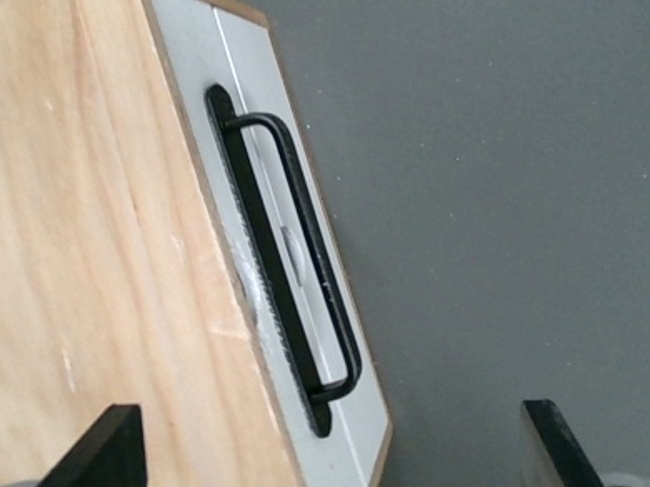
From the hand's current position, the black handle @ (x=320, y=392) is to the left.
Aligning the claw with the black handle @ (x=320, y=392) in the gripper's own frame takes 2.1 centimeters to the left and 6.3 centimeters down.
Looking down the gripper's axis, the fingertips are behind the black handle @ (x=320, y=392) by 19.4 centimeters.
